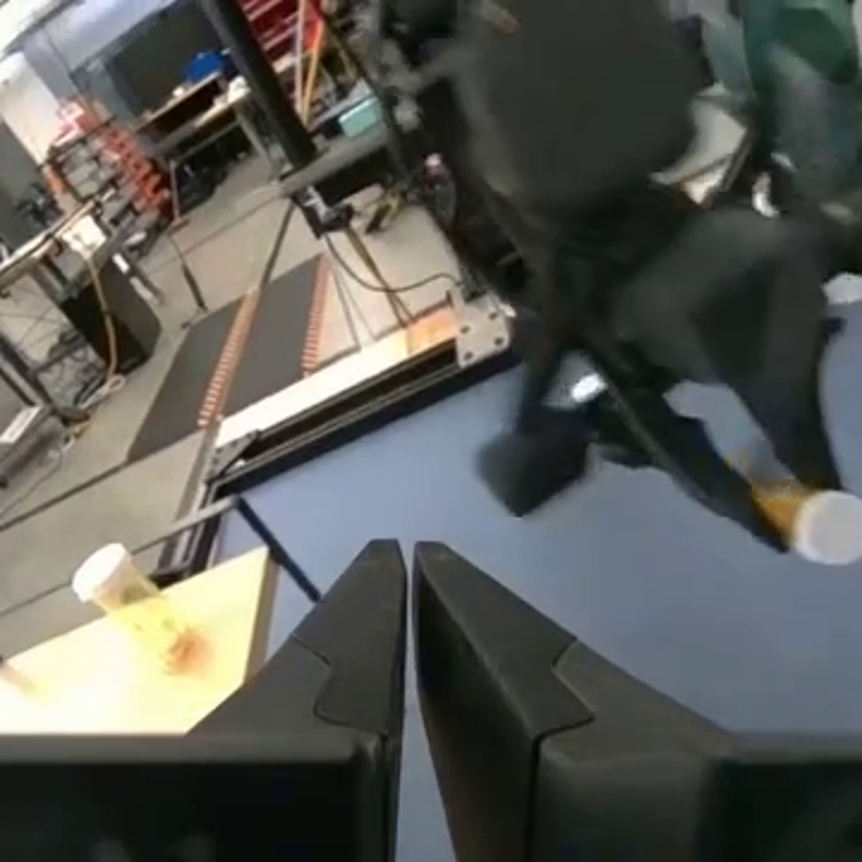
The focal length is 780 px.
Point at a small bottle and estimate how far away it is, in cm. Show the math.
Position in the image: (108, 583)
Endpoints: (86, 559), (197, 651)
Apparent span = √((197 - 86)² + (651 - 559)²) = 144 px
True span ≈ 6.9 cm
Depth = focal length × true span / apparent span = 780 × 6.9 / 144 = 37.4 cm
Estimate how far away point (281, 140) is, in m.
1.131
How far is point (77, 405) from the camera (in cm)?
414.2
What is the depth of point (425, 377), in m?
0.735
